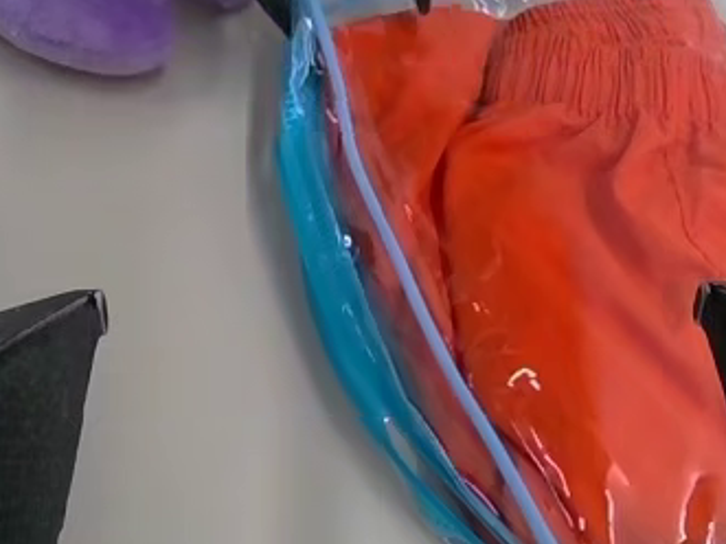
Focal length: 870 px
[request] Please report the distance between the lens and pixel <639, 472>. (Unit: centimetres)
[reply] 21.1 cm
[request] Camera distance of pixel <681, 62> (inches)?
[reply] 11.5 in
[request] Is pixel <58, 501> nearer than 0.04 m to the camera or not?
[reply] nope
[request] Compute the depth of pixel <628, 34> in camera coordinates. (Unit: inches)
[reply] 11.7 in
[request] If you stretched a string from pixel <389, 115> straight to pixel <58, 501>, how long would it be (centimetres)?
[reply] 20.8 cm
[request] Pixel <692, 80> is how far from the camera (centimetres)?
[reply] 28.8 cm
